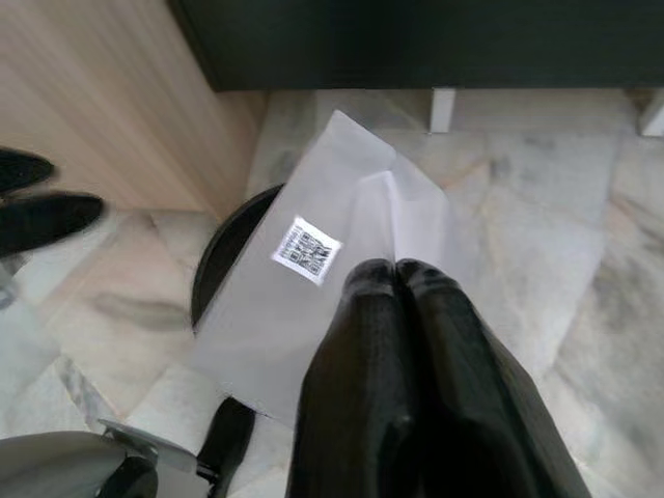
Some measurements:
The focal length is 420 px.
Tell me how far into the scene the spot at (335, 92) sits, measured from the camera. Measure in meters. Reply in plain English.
The picture puts the spot at (335, 92) at a depth of 0.952 m.
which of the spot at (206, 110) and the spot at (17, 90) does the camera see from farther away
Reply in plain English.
Between the spot at (206, 110) and the spot at (17, 90), the greater distance from the camera belongs to the spot at (206, 110).
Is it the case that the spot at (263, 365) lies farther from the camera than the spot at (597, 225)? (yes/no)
no
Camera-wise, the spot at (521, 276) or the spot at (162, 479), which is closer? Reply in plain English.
The nearer to the camera, of the spot at (521, 276) and the spot at (162, 479), is the spot at (162, 479).
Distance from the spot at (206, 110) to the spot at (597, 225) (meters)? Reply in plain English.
The 3D distance between the spot at (597, 225) and the spot at (206, 110) comes to 0.718 m.
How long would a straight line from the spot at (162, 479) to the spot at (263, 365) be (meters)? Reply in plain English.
The estimated distance from the spot at (263, 365) to the spot at (162, 479) is 0.398 m.
